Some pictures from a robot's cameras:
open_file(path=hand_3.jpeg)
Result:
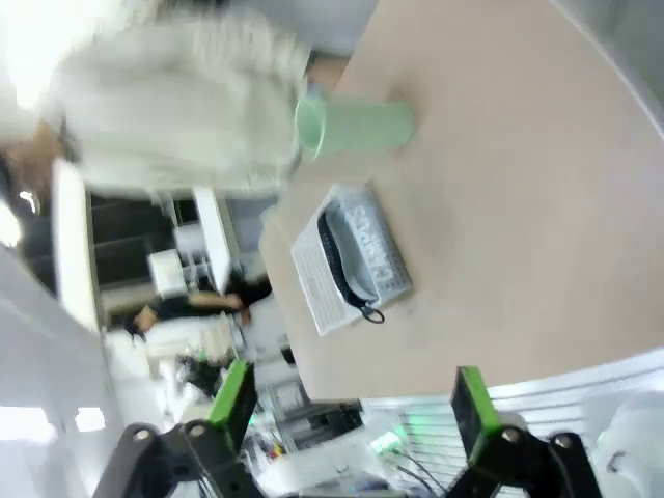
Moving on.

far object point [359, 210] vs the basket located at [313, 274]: basket located at [313, 274]
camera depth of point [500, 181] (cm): 39.8
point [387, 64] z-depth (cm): 51.2
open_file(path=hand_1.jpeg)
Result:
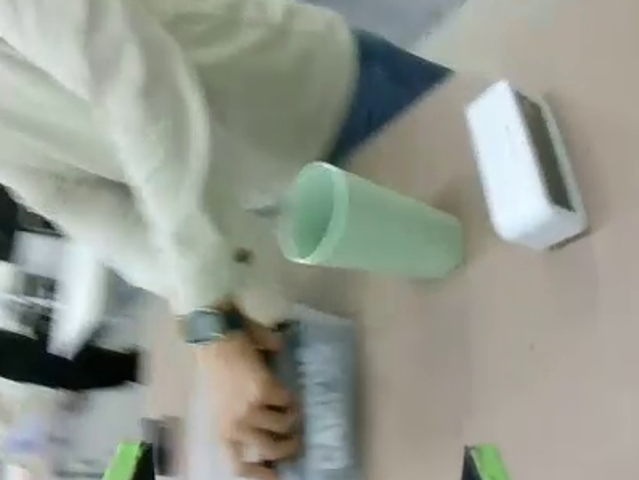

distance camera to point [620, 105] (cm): 41.4
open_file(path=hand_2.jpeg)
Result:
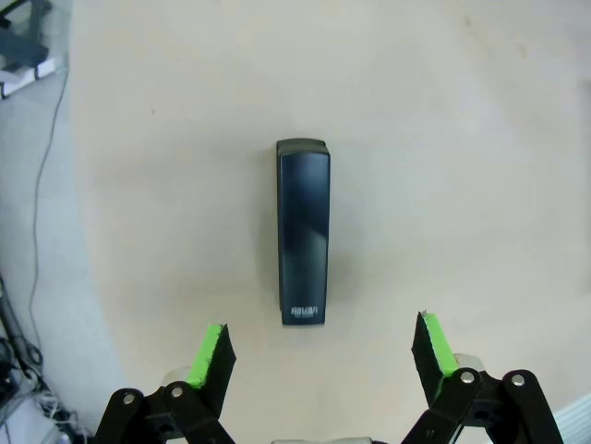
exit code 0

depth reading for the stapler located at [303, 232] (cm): 18.3
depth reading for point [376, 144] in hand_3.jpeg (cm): 47.8
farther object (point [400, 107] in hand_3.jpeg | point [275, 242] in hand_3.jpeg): point [275, 242] in hand_3.jpeg
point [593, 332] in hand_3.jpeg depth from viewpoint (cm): 32.1
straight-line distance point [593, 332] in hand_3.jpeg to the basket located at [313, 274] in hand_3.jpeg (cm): 55.3
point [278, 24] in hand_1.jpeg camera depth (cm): 64.7
